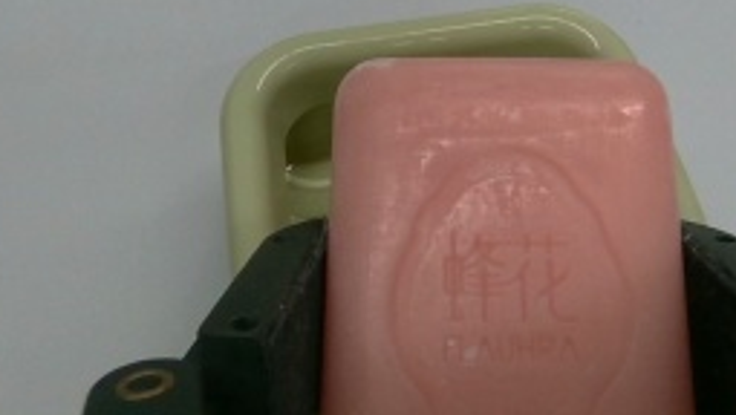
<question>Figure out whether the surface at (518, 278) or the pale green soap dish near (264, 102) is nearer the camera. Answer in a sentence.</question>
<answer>The pale green soap dish near (264, 102) and the surface at (518, 278) differ in depth, and the closer of them is the surface at (518, 278).</answer>
